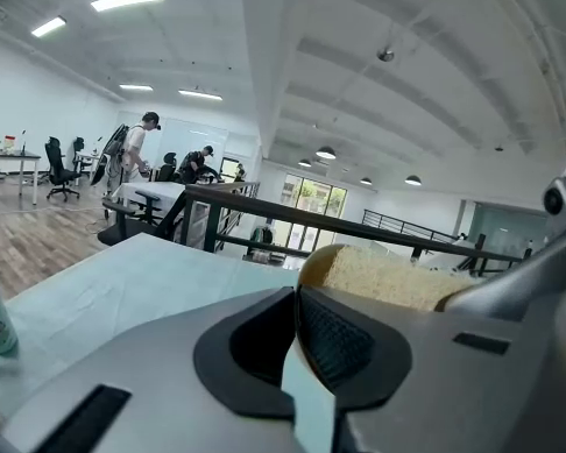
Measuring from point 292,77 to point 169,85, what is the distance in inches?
138.73

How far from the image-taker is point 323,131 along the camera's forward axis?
15.787 ft

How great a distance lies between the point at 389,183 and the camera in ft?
17.951

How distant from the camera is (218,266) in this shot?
67.7 cm

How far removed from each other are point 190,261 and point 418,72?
382.3cm

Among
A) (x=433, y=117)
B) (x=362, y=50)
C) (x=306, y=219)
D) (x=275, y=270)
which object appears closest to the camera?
(x=275, y=270)

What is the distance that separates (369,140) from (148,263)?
5.818 metres

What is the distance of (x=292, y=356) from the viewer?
0.369 metres

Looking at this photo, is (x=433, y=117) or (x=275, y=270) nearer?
(x=275, y=270)

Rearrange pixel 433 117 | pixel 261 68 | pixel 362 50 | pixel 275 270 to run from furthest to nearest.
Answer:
pixel 433 117, pixel 362 50, pixel 261 68, pixel 275 270

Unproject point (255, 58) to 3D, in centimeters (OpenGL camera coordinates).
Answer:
(-25.9, 139.5, -107.8)

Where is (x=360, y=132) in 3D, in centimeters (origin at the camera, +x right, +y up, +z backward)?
(223.8, 270.6, -431.7)

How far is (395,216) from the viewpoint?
549.4 cm

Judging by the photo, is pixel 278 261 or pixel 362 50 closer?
pixel 362 50

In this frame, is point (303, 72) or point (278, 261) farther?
point (278, 261)

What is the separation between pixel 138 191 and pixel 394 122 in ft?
16.703

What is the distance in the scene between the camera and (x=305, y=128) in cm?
503.0

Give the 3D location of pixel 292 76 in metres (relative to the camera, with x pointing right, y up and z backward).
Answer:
(0.164, 3.136, -2.880)

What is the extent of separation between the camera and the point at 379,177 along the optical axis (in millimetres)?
5712

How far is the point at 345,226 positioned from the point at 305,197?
5.299 meters

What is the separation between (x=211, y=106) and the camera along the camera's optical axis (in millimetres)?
3995

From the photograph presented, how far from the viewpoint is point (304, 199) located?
20.144 feet

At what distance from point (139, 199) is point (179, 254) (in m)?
1.231
